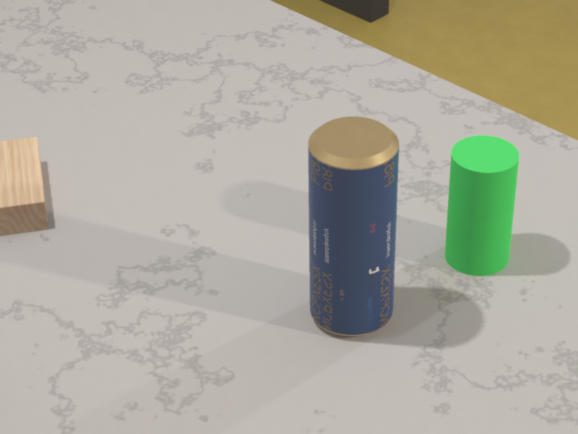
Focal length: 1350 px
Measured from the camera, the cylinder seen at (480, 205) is 0.858 m away.
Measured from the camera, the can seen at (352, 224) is 0.789 m away.
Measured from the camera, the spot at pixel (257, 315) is 0.864 m away.
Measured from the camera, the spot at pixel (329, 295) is 0.826 m away.
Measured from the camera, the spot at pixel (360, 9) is 2.856 m away.
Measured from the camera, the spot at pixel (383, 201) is 0.786 m away.
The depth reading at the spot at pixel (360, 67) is 1.115 m.
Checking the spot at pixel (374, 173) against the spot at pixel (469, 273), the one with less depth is the spot at pixel (374, 173).
